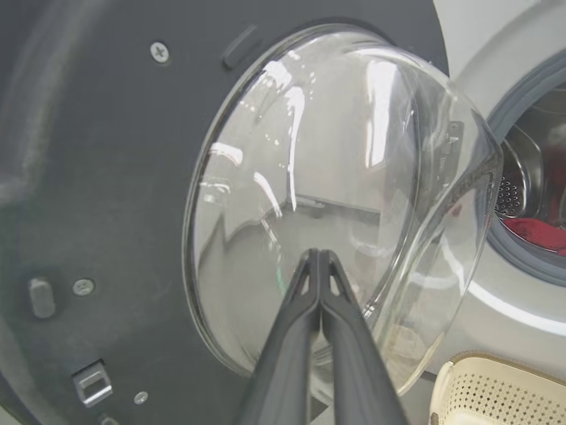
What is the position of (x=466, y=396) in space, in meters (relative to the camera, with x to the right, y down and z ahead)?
(0.333, 0.338, 0.471)

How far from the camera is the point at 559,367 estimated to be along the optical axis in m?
0.383

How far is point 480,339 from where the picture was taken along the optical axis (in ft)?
1.479

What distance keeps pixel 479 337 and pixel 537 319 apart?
0.320ft

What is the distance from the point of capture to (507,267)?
0.397 meters

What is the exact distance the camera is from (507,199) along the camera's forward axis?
0.390 meters

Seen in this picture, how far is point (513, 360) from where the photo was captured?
42.3 cm

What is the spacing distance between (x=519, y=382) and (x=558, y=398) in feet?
0.181

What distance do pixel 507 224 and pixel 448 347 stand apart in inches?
10.27

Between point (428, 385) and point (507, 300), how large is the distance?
0.221 meters

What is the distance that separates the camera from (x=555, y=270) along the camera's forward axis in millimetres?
358

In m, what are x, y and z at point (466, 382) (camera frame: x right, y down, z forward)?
(0.327, 0.305, 0.463)

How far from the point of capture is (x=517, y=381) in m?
0.416

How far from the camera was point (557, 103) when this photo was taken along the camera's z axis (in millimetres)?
306

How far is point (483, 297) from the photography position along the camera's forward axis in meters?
0.424

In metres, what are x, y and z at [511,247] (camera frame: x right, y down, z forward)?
(0.340, 0.052, 0.389)
